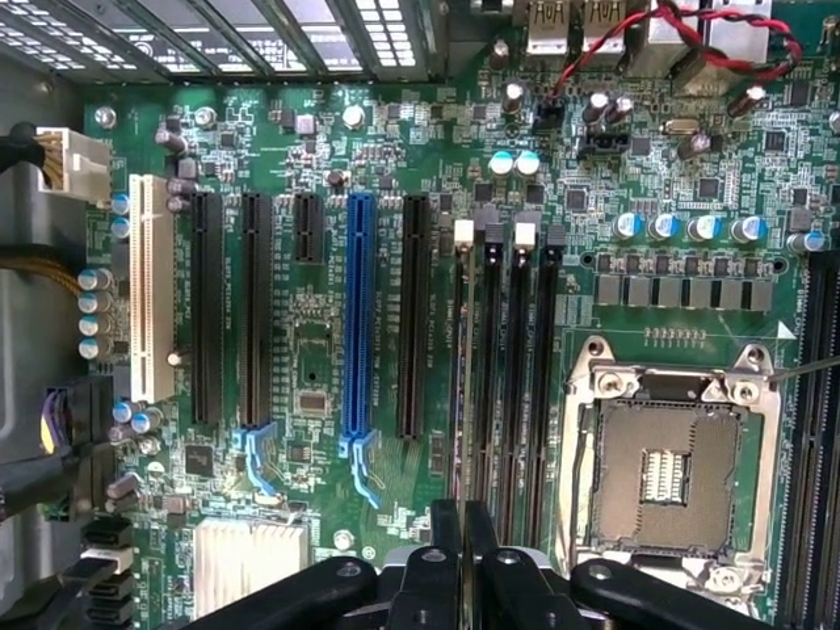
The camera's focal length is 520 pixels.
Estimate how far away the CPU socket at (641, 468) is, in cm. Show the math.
Real span ≈ 7.9 cm
Edges: (559, 462), (774, 480)
Apparent span = √((774 - 559)² + (480 - 462)²) = 216 px
Depth = focal length · real span / apparent span = 520 · 7.9 / 216 = 19.0 cm
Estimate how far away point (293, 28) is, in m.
0.16
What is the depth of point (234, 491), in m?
0.21
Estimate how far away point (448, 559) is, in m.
0.10
